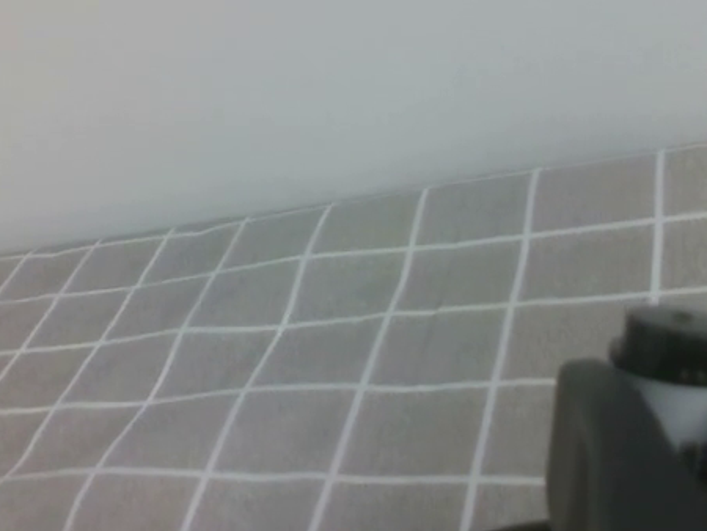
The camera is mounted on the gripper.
How far does the camera sit from the point at 165,74? 44.1 cm
Tell me if the point at 627,68 is nearer to the camera than 70 cm. True or false? true
Identify whichever of the point at 498,168 and the point at 681,278 lies farther from the camera. the point at 498,168
Which has more distance from the camera: the point at 104,244 or the point at 597,346? the point at 104,244
